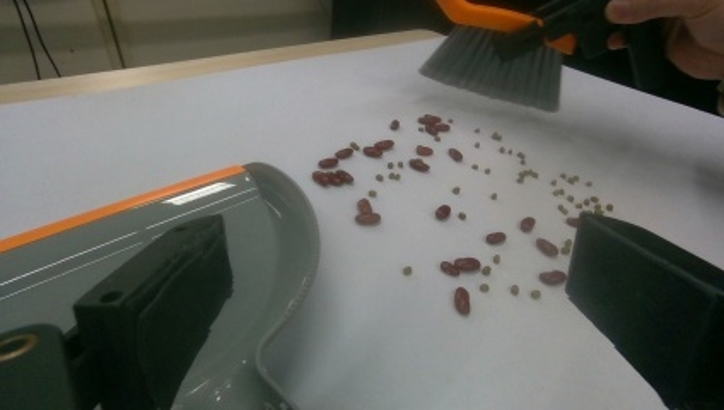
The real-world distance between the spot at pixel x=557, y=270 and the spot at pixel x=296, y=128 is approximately 22.6 centimeters.
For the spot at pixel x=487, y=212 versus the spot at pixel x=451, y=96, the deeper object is the spot at pixel x=451, y=96.
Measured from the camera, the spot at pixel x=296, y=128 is 31.9 centimeters away.
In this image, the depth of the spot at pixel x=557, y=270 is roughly 22.3 centimeters.
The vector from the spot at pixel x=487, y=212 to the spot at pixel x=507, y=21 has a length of 18.8 centimeters.
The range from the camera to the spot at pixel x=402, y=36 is 64.7 centimeters.
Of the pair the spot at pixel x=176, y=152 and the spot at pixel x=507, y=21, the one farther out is the spot at pixel x=507, y=21.
